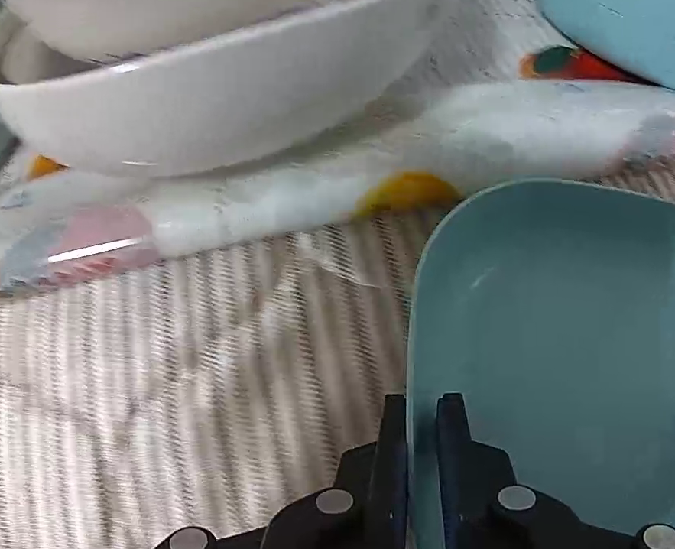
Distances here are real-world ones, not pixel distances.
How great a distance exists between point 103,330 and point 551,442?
0.499ft

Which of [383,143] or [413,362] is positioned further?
[383,143]

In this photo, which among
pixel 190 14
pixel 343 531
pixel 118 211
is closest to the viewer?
pixel 343 531

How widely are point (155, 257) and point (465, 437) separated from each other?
11.5 centimetres

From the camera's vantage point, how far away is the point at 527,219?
0.143 metres

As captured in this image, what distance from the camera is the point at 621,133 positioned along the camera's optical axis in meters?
0.154

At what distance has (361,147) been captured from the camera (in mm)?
157

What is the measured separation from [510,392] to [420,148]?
3.36 inches

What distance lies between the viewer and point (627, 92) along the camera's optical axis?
17.1 cm

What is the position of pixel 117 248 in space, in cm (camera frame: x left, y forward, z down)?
(7.5, 14.8, -0.9)

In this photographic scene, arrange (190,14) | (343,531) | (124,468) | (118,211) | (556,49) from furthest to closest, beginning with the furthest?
(556,49) → (118,211) → (124,468) → (190,14) → (343,531)

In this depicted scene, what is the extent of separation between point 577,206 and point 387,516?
4.60 inches

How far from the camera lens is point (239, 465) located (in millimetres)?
129

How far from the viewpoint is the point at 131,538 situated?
11.9 centimetres

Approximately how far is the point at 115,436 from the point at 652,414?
176 millimetres

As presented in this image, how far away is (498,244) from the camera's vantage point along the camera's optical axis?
144 millimetres

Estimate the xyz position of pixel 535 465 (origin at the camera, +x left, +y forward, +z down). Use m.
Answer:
(-0.057, 0.121, 0.057)

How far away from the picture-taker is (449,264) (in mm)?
137

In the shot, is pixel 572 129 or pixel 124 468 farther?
pixel 572 129

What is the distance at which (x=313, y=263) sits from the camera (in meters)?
0.158

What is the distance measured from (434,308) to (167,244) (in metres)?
0.089

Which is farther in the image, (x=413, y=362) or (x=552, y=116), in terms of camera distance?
(x=552, y=116)

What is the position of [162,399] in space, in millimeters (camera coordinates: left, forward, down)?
(57, 139, 38)
